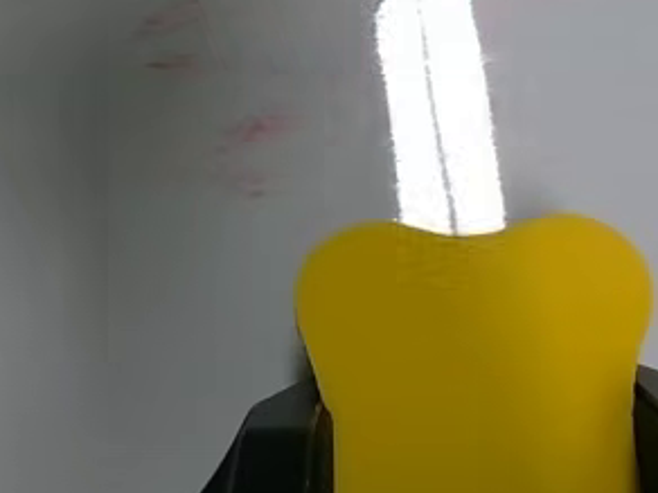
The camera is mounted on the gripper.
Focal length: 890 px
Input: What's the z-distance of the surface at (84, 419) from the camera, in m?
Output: around 0.109 m
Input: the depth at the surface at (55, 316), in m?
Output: around 0.113 m
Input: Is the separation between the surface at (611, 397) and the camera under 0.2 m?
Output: yes
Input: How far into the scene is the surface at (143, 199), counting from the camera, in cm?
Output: around 11.8 cm
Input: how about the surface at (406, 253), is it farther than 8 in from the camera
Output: no
